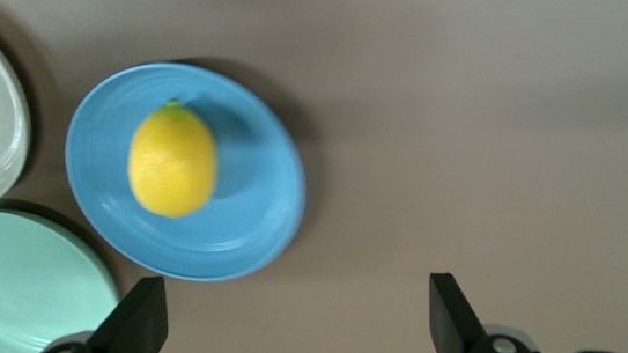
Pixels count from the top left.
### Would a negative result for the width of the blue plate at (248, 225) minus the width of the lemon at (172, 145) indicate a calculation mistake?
yes

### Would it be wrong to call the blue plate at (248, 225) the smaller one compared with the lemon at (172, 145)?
yes

